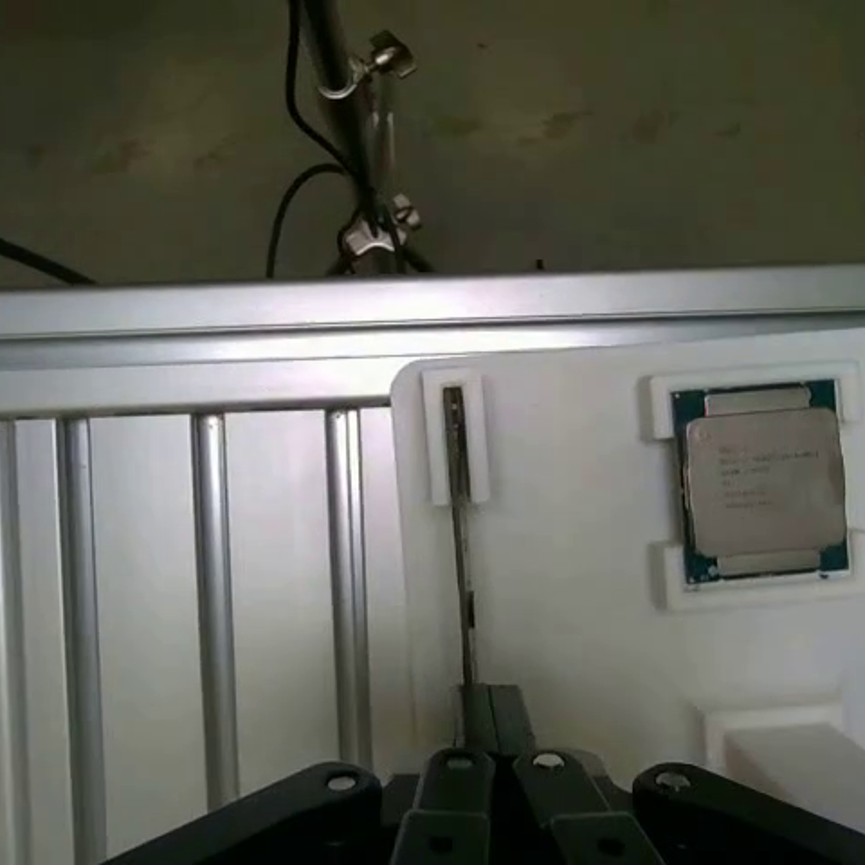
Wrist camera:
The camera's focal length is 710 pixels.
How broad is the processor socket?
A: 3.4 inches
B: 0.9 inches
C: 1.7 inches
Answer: C
